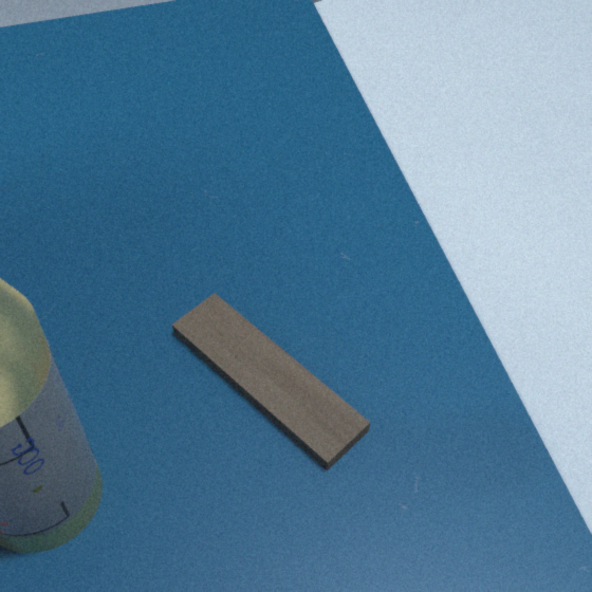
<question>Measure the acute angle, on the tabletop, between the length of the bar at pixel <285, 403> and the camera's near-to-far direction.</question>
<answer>46°</answer>
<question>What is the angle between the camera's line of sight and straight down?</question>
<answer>38°</answer>
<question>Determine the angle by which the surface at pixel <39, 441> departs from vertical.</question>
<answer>0°</answer>
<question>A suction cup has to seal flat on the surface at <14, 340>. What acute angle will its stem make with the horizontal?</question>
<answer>20°</answer>
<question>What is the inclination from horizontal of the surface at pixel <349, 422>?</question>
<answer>0°</answer>
